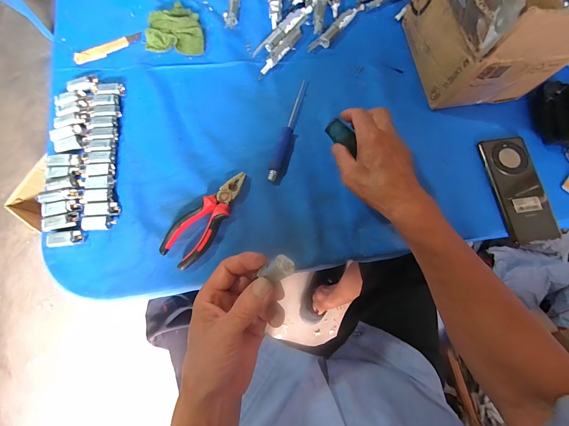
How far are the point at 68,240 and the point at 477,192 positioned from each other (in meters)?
0.600

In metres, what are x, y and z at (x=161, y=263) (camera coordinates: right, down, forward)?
(-0.172, 0.071, 0.370)

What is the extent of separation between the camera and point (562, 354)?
0.780 feet

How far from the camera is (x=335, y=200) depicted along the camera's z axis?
1.310ft

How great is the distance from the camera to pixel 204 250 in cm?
36.5

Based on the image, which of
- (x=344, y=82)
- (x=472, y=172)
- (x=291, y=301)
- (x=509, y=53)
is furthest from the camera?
(x=291, y=301)

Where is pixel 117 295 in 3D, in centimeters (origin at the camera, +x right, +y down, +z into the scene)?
(-22.8, 11.3, 36.0)

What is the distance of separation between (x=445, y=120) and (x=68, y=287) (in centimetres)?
61.4

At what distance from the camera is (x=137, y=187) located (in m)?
0.393

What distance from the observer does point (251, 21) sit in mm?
478

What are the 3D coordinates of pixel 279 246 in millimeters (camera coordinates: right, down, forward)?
(-7, 47, 372)

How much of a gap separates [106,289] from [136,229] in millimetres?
88

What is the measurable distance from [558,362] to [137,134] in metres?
0.566

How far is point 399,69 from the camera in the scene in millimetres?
453

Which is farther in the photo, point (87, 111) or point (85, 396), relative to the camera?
point (85, 396)

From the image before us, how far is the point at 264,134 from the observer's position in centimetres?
41.8

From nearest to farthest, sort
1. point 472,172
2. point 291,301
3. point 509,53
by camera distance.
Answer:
point 509,53, point 472,172, point 291,301

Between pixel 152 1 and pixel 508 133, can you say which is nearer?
pixel 508 133

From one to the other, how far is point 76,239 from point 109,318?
936 millimetres

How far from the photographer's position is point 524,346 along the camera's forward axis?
0.239m

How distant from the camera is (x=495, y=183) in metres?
0.400

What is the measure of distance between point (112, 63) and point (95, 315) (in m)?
1.016

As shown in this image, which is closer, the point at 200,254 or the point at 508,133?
the point at 200,254
